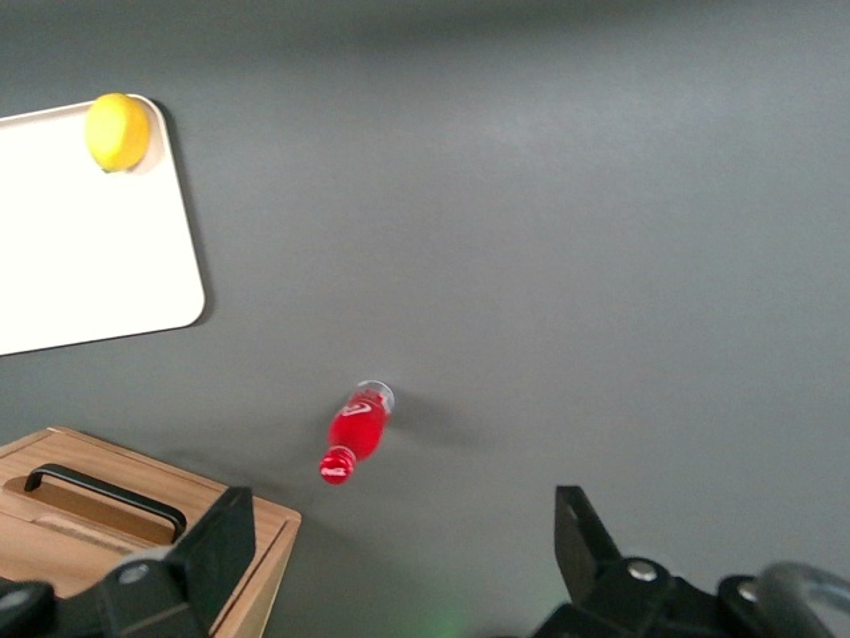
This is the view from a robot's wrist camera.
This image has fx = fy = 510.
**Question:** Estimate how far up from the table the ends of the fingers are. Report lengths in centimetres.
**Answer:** 46.0 centimetres

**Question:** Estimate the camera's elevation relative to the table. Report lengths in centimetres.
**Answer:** 60.5 centimetres

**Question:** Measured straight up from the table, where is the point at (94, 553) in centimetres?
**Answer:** 17.9 centimetres

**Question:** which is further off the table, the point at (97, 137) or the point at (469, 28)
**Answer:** The point at (97, 137)

